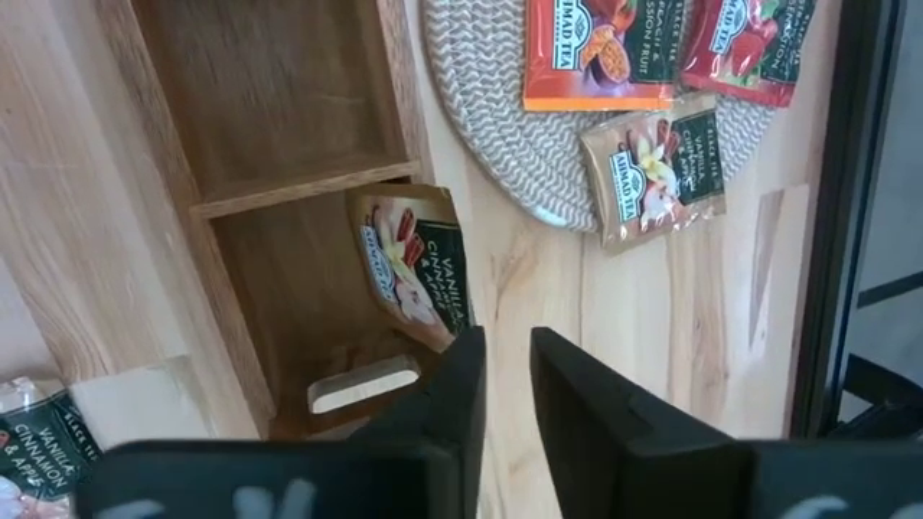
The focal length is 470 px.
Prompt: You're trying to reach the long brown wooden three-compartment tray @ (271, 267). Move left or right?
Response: left

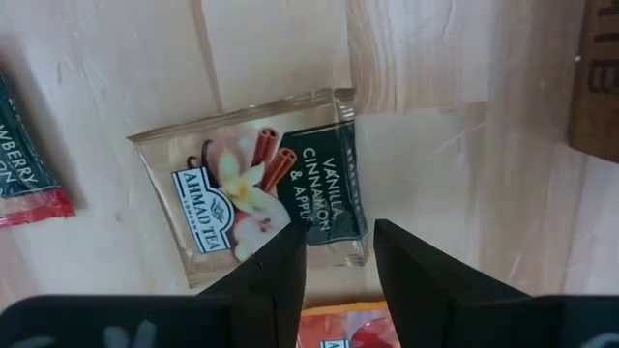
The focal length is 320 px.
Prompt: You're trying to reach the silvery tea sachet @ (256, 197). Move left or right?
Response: left

